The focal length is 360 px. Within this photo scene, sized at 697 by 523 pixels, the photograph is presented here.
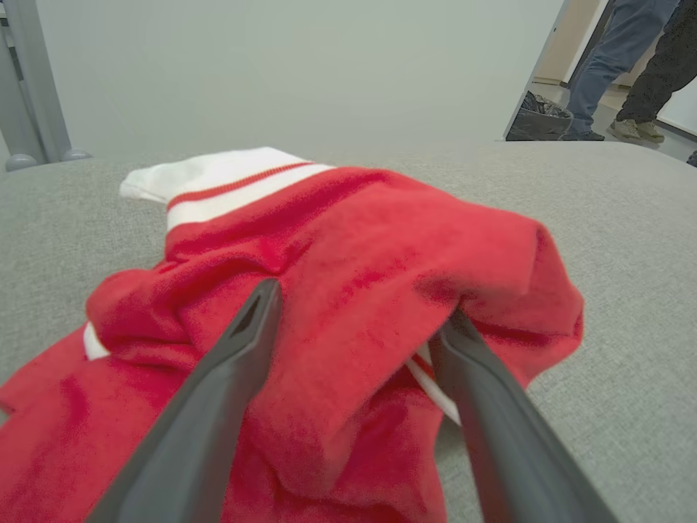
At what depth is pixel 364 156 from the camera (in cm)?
33.0

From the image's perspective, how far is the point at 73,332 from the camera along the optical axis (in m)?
0.143

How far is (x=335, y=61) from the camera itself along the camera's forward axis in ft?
2.020

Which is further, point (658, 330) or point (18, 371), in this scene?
point (658, 330)

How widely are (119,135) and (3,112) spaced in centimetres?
13.4

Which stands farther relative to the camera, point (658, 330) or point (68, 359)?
point (658, 330)

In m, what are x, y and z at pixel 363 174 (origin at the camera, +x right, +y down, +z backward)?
(0.005, -0.029, -0.119)

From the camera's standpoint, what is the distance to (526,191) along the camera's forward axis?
0.330 metres

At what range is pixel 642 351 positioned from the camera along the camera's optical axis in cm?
19.5

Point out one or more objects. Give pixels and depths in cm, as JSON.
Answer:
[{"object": "seat", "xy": [671, 240], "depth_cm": 30.6}]

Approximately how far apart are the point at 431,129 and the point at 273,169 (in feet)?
2.572

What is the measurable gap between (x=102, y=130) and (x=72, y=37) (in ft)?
0.395

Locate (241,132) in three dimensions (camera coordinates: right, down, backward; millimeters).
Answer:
(-184, -221, -606)

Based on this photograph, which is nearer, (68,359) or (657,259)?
(68,359)

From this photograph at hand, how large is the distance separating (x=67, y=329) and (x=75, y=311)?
0.010 meters

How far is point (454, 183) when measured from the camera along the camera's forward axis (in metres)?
0.317

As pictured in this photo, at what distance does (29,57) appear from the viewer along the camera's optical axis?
408 millimetres

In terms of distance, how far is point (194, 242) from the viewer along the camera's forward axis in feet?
0.369
